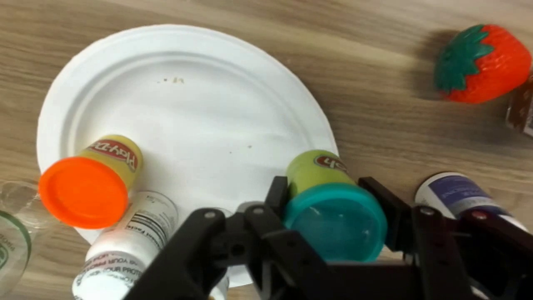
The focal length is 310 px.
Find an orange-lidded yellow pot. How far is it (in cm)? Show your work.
Position in the image: (92, 183)
Endpoints: (79, 153), (115, 223)
Size in the image = √((115 - 79)² + (223 - 153)²) = 79 px
Physical size ≈ 5.1 cm
Depth = focal length × physical size / size in the image = 310 × 5.1 / 79 = 20.0 cm
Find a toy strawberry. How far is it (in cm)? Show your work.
Position in the image: (484, 64)
Endpoints: (463, 30), (496, 97)
Size in the image = √((496 - 463)² + (97 - 30)²) = 75 px
Physical size ≈ 4.3 cm
Depth = focal length × physical size / size in the image = 310 × 4.3 / 75 = 17.8 cm
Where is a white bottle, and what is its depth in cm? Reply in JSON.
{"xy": [130, 244], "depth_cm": 19.9}
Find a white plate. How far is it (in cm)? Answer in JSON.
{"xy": [187, 108], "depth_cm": 22.1}
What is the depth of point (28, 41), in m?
0.204
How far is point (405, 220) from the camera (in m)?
0.121
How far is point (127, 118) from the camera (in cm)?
22.5
